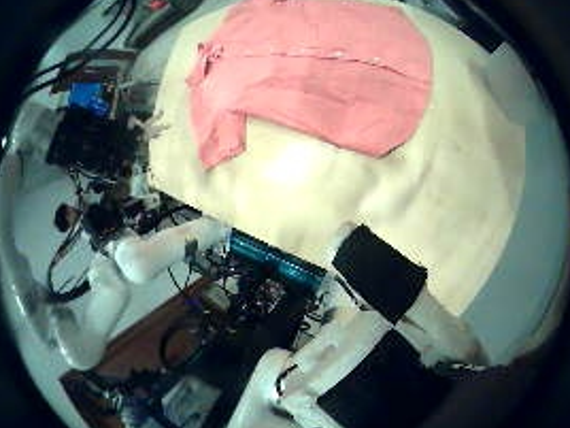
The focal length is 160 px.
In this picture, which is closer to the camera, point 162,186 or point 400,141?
point 400,141

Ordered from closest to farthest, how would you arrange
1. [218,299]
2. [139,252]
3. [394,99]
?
[394,99] → [139,252] → [218,299]

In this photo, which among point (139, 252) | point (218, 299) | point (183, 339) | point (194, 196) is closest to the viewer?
point (139, 252)

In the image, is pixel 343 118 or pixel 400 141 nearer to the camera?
pixel 400 141

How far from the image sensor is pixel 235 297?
2.241 feet

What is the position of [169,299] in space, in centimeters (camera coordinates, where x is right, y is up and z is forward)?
(-114.8, -82.8, 122.5)

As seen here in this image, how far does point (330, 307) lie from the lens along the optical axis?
0.959ft

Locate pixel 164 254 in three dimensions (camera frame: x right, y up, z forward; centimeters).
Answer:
(-28.7, -9.3, 31.7)

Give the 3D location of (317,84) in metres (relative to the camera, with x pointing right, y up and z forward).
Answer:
(0.067, 0.265, 0.270)

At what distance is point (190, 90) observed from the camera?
0.388 m

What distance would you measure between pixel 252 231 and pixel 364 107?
381mm

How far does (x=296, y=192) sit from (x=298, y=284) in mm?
284

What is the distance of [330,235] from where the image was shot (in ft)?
1.109

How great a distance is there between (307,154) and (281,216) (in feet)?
0.488

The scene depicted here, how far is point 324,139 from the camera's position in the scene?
0.286m

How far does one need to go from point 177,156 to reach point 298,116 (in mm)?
435

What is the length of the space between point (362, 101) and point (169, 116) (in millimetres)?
624

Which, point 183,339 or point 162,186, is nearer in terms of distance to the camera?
point 162,186

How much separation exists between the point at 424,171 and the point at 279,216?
31.9cm

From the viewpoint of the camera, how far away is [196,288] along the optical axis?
140.7 centimetres

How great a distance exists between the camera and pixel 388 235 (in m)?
0.289

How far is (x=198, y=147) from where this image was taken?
1.363 feet

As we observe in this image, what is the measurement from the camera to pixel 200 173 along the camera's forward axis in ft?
1.454
